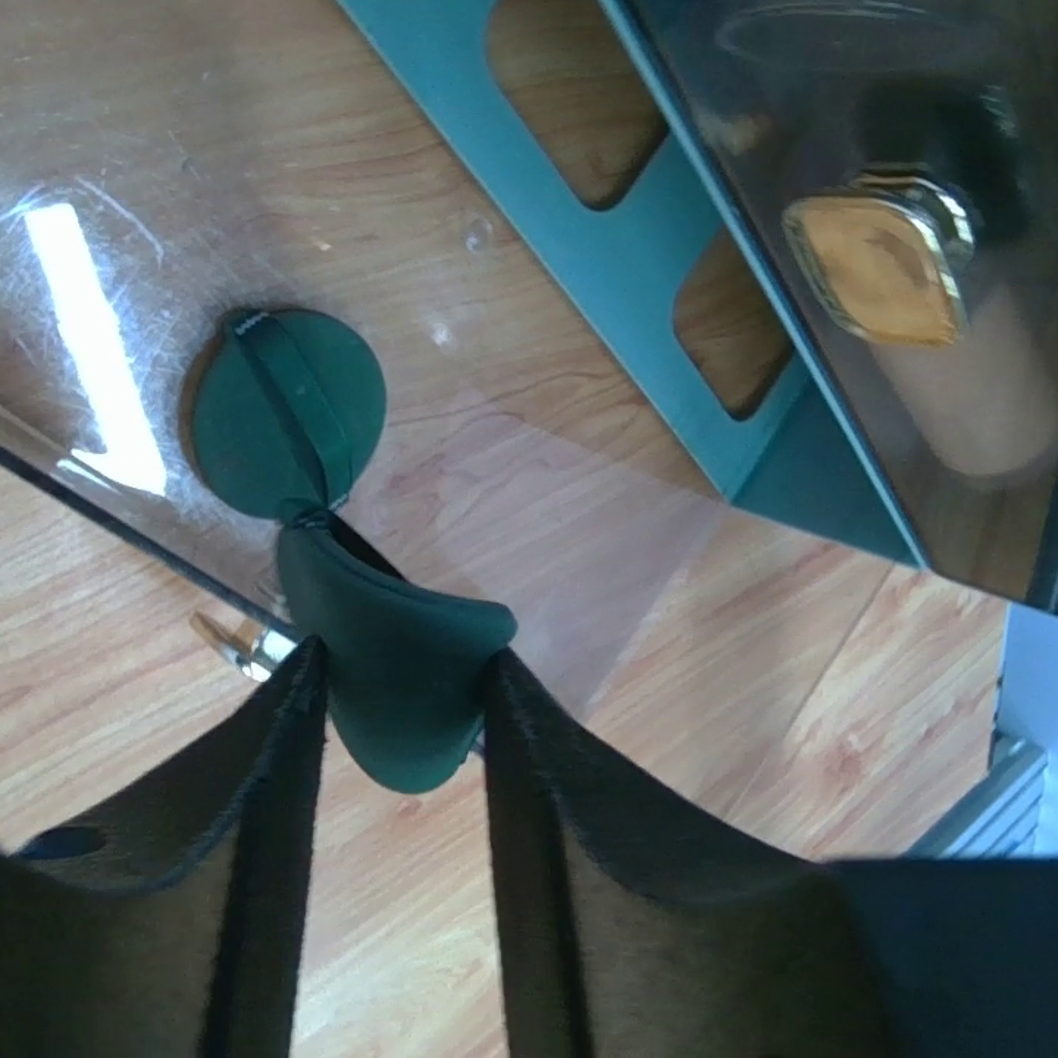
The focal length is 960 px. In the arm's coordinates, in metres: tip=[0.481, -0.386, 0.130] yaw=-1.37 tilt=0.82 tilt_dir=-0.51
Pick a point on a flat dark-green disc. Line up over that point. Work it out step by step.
Flat dark-green disc: pixel (396, 710)
Where the gripper would land: (152, 511)
Offset right in the image ≈ -0.011 m, ignoring height (the point only appears right of the landing spot because of the viewpoint)
Offset up in the image ≈ -0.001 m
Image right, in the arm's axes = (cos(yaw), sin(yaw)) = (cos(-1.37), sin(-1.37)) = (0.199, -0.980)
Image up, in the arm's axes = (-sin(yaw), cos(yaw)) = (0.980, 0.199)
Move = offset right × image right + offset up × image up = -0.011 × (0.199, -0.980) + (-0.001) × (0.980, 0.199) = (-0.003, 0.011) m
Target = tip + move = (0.481, -0.386) + (-0.003, 0.011) = (0.478, -0.375) m
Length of the move = √((-0.003)² + 0.011²) = 0.011 m
Lined up before the move (within 0.02 m)? 0.011 < 0.02, so yes
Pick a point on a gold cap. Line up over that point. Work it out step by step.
Gold cap: pixel (923, 332)
Where the gripper would land: (152, 511)
Offset right in the image ≈ 0.099 m
Offset up in the image ≈ 0.048 m
Image right, in the arm's axes = (cos(yaw), sin(yaw)) = (cos(-1.37), sin(-1.37)) = (0.199, -0.980)
Image up, in the arm's axes = (-sin(yaw), cos(yaw)) = (0.980, 0.199)
Move = offset right × image right + offset up × image up = 0.099 × (0.199, -0.980) + 0.048 × (0.980, 0.199) = (0.067, -0.087) m
Target = tip + move = (0.481, -0.386) + (0.067, -0.087) = (0.548, -0.473) m
Length of the move = √(0.067² + (-0.087)²) = 0.110 m
Lined up before the move (within 0.02 m)? 0.110 ≥ 0.02, so no
